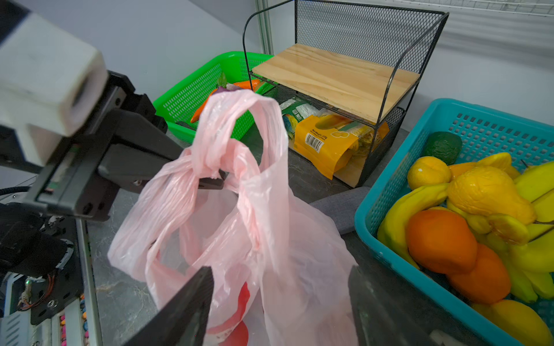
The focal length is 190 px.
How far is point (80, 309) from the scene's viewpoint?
13.09 inches

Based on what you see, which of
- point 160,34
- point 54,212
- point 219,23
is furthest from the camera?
point 219,23

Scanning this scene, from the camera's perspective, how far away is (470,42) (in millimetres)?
357

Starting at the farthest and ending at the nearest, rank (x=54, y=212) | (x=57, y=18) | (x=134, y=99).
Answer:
1. (x=57, y=18)
2. (x=134, y=99)
3. (x=54, y=212)

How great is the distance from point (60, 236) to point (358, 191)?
612 millimetres

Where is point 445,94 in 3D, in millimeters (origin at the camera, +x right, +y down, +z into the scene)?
(361, -146, 423)

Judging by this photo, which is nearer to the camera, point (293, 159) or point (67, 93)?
point (67, 93)

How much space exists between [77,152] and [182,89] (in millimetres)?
522

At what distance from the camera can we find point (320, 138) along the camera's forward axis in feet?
1.26

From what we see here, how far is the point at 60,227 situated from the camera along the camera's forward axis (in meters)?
0.42

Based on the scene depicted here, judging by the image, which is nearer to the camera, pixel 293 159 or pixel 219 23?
pixel 293 159

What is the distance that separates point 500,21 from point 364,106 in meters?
0.27

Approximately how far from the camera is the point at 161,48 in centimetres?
56.8

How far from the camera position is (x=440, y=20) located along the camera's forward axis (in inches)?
11.23

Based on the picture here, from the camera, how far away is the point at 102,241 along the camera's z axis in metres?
0.40

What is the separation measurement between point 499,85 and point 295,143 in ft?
1.28

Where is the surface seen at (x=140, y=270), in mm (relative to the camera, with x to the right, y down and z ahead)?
(-106, 74, 147)

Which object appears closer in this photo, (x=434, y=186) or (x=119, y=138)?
(x=119, y=138)

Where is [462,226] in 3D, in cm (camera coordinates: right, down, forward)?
(22.6, 7.0, 24.0)

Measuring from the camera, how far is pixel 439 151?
1.227ft

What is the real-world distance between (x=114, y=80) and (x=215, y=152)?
0.11 m

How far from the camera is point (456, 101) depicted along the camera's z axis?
1.244 feet

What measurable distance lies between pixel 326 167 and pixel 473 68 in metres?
0.33
